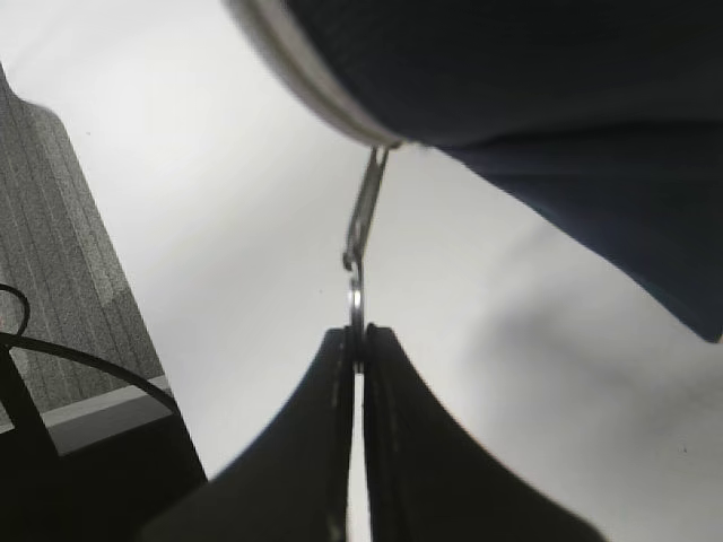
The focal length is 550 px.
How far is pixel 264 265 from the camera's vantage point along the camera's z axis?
22.5 centimetres

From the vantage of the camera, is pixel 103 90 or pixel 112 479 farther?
pixel 112 479

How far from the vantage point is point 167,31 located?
0.927 ft

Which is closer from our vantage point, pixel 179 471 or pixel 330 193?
pixel 330 193

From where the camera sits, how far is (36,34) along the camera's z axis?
330 mm

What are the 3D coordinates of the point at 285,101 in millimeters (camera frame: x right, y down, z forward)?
(-34, -65, 240)

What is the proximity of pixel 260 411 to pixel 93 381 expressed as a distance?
46.91 inches

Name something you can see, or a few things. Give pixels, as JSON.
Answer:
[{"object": "thin shiny metal pull ring", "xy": [356, 306]}]

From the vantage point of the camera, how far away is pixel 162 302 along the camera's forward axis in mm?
242

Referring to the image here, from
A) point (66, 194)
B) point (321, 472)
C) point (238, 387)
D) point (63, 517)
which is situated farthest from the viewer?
point (66, 194)

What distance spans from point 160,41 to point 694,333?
0.873 ft

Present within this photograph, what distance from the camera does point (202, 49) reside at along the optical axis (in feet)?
0.882

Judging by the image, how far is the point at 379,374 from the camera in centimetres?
9.5

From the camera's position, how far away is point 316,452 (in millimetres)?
74

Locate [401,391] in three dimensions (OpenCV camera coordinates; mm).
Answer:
(6, 23, 90)

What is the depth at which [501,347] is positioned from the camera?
0.180m

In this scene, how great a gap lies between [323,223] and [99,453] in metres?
0.391

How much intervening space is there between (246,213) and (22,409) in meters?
0.320
